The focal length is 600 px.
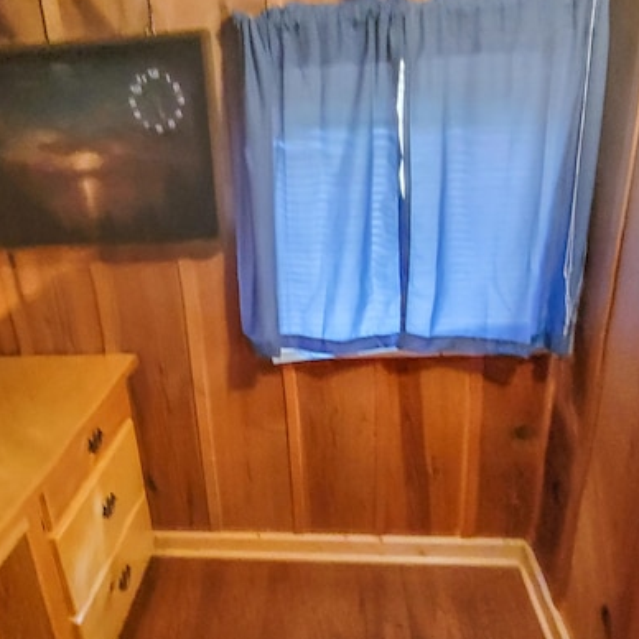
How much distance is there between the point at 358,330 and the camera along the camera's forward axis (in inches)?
65.7

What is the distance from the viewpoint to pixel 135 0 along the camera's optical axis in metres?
1.48

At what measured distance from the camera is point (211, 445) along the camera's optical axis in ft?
6.27

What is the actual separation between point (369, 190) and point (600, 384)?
0.73 metres

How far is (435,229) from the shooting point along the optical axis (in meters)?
1.57

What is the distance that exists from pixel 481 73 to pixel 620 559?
114 cm

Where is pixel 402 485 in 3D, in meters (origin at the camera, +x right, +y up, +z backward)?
(0.26, -0.53, -1.93)

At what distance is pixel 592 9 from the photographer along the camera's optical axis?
4.59ft

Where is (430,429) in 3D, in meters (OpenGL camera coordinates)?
(0.33, -0.34, -1.86)

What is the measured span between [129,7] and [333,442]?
133 cm

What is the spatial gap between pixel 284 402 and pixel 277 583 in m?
0.60

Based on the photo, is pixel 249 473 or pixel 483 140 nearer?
pixel 483 140

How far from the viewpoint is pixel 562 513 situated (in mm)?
1724

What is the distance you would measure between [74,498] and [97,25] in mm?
1170

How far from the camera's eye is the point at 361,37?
4.74 ft

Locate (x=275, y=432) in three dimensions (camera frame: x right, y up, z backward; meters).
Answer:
(-0.14, -0.36, -1.88)

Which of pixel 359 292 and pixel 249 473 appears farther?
pixel 249 473

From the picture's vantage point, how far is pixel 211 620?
1.79 metres

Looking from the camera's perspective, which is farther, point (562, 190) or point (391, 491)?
point (391, 491)

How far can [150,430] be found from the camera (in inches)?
75.0

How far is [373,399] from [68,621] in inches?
39.4
